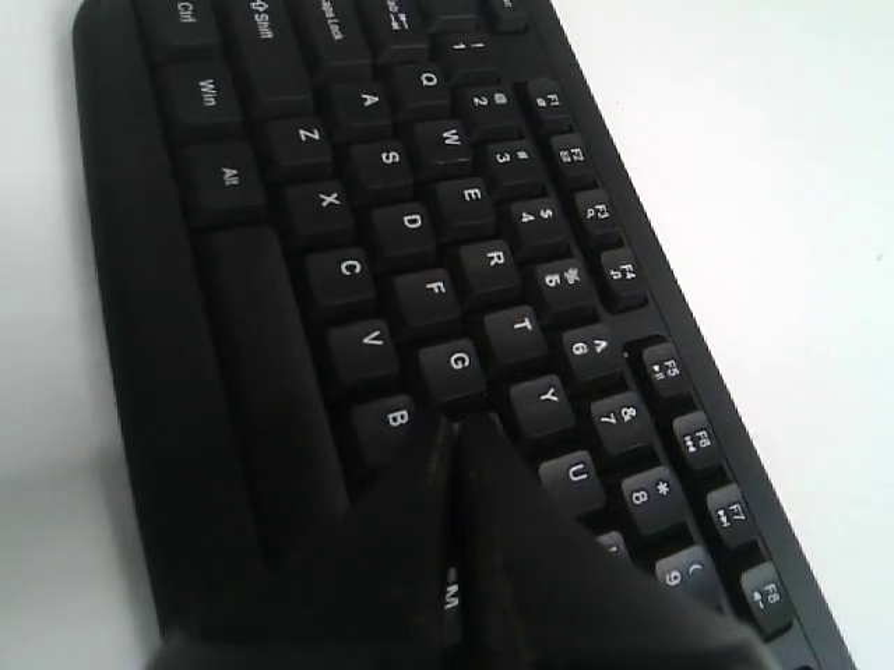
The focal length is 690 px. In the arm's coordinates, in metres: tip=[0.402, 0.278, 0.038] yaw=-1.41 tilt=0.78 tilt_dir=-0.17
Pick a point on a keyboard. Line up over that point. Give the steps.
Keyboard: pixel (368, 215)
Spot straight below the gripper: (405, 515)
Gap right in the image ~ -0.012 m
Gap up in the image ~ 0.072 m
Image right, in the arm's axes = (cos(yaw), sin(yaw)) = (cos(-1.41), sin(-1.41)) = (0.160, -0.987)
Image up, in the arm's axes = (-sin(yaw), cos(yaw)) = (0.987, 0.160)
Move = gap right * image right + gap up * image up = -0.012 * (0.160, -0.987) + 0.072 * (0.987, 0.160) = (0.069, 0.023) m
Target = tip + move = (0.402, 0.278) + (0.069, 0.023) = (0.471, 0.301) m
Distance to move = sqrt(0.069**2 + 0.023**2) = 0.073 m
Already lined up (within 0.02 m)? 0.073 >= 0.02, so no
